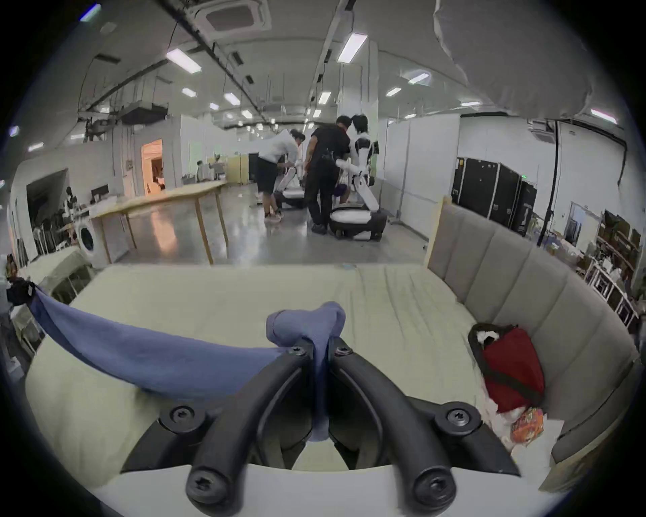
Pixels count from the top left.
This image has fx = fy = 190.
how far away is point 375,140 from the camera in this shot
1.83 metres
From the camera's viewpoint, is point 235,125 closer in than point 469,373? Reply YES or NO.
NO
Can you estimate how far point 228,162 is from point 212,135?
1.44 metres
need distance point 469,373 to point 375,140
2.21 metres
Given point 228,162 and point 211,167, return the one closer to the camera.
point 211,167
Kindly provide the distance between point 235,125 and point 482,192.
8.13 metres
